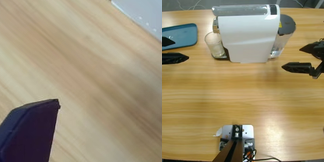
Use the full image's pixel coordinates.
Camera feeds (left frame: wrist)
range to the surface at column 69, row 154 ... 291 millimeters
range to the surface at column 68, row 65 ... 325 millimeters
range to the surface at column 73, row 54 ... 327 millimeters
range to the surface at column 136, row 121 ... 274 millimeters
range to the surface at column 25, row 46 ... 354 millimeters
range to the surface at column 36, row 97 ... 327 millimeters
